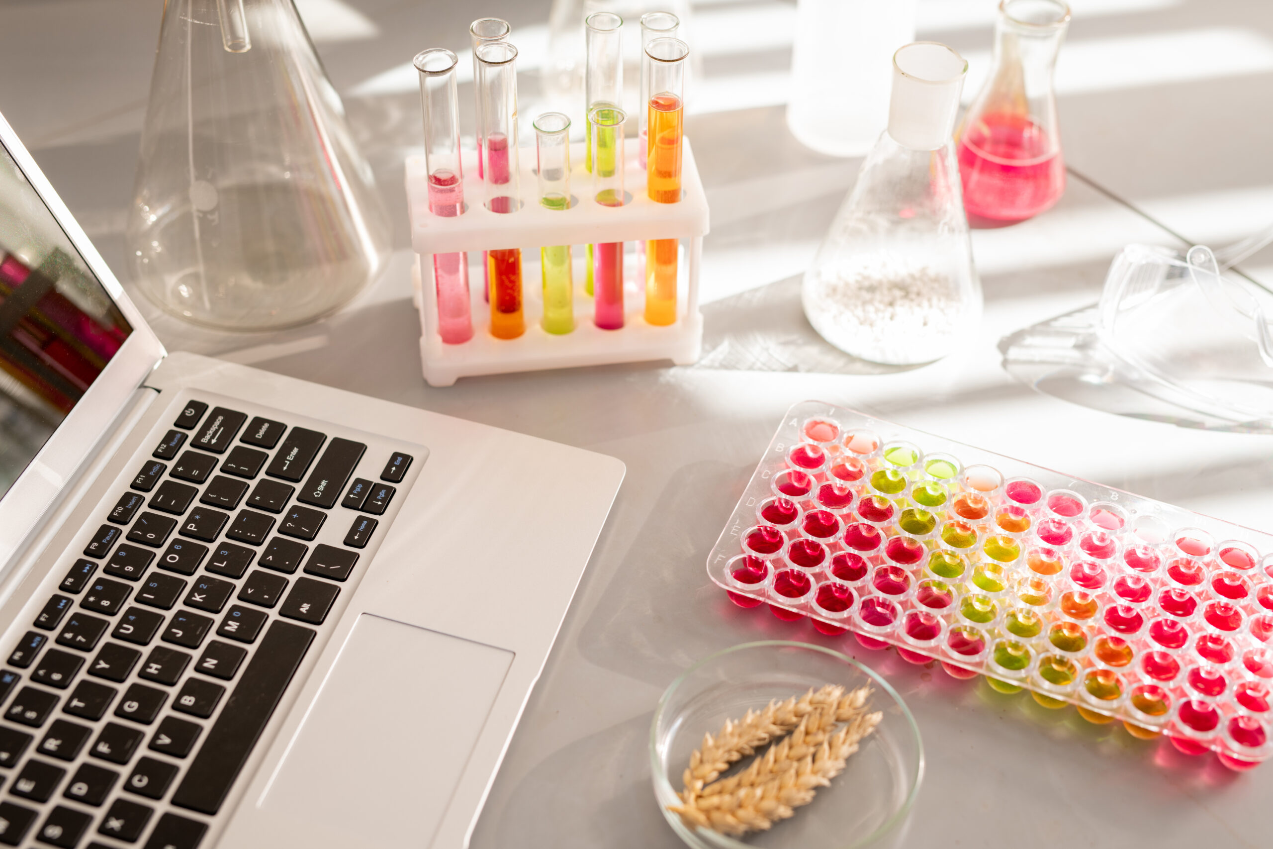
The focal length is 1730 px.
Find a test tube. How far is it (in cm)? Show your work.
Pixel: (501, 178)
Edges: (494, 41), (507, 336)
Apparent size = √((507 - 494)² + (336 - 41)²) = 295 px
Actual size ≈ 11.8 cm
Distance = focal length × actual size / apparent size = 1730 × 11.8 / 295 = 69.2 cm
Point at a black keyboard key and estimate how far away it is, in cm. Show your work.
Pixel: (243, 717)
Edges: (190, 808), (302, 579)
Apparent size = √((302 - 190)² + (808 - 579)²) = 255 px
Actual size ≈ 8.9 cm
Distance = focal length × actual size / apparent size = 1730 × 8.9 / 255 = 60.4 cm
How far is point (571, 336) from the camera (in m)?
0.735
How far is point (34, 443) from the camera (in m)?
0.647
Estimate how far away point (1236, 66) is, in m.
0.914
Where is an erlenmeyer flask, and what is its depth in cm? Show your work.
Pixel: (901, 231)
Edges: (878, 360), (932, 42)
Apparent size = √((932 - 878)² + (360 - 42)²) = 323 px
Actual size ≈ 13.7 cm
Distance = focal length × actual size / apparent size = 1730 × 13.7 / 323 = 73.4 cm
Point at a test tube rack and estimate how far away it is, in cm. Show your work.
Pixel: (554, 233)
Edges: (419, 279), (701, 256)
Apparent size = √((701 - 419)² + (279 - 256)²) = 283 px
Actual size ≈ 11.6 cm
Distance = focal length × actual size / apparent size = 1730 × 11.6 / 283 = 70.9 cm
